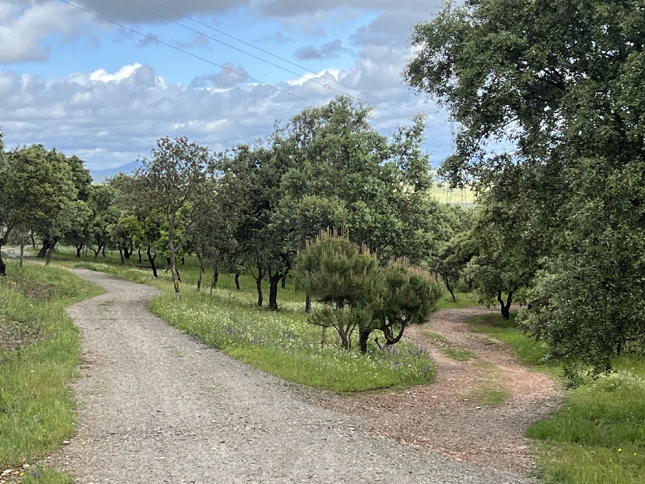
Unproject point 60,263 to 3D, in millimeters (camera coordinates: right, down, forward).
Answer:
(-29093, 2389, 56302)

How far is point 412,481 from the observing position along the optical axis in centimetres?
730

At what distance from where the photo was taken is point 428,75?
13.2 meters

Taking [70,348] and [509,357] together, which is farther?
[509,357]

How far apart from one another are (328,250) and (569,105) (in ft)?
23.9

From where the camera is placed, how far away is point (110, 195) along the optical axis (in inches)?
2552

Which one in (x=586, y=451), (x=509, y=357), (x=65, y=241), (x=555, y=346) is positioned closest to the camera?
(x=586, y=451)

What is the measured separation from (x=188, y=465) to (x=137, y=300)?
71.0ft

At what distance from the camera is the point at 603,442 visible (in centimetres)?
975

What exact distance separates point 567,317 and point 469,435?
114 inches

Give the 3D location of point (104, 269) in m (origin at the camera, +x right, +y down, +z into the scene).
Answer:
(-21.16, 2.70, 49.59)

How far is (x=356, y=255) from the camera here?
15.2 meters

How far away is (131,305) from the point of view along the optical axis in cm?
2524

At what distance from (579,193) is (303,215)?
15702 millimetres

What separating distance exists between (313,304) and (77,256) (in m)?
50.3

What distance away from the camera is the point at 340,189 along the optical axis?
2544 centimetres

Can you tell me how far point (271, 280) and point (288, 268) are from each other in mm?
1448

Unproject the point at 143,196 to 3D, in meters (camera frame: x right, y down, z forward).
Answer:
(-9.16, -2.33, 26.21)

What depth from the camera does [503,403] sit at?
13652 mm

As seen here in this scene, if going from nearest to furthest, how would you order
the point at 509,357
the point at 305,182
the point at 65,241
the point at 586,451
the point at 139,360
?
the point at 586,451, the point at 139,360, the point at 509,357, the point at 305,182, the point at 65,241

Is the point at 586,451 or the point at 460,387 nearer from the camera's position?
the point at 586,451

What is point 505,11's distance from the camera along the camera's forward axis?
1111 centimetres
